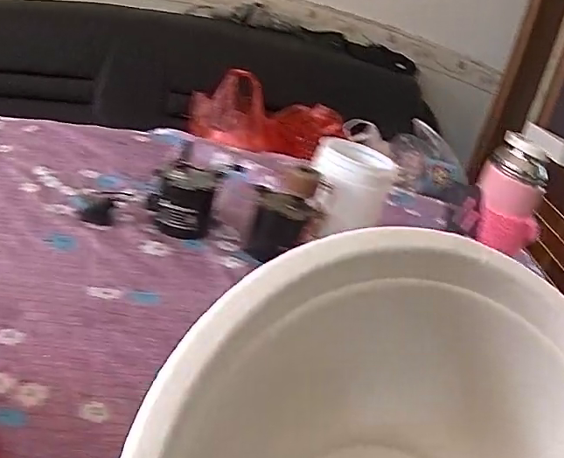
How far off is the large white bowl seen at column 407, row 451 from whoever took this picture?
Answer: The camera is 147 millimetres from the large white bowl seen at column 407, row 451.
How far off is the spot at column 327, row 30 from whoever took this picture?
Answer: The camera is 1767 millimetres from the spot at column 327, row 30.
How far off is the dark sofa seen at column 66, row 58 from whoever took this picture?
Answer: The camera is 1402 millimetres from the dark sofa seen at column 66, row 58.
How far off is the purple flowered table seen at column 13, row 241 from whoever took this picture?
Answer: The camera is 427 millimetres from the purple flowered table seen at column 13, row 241.
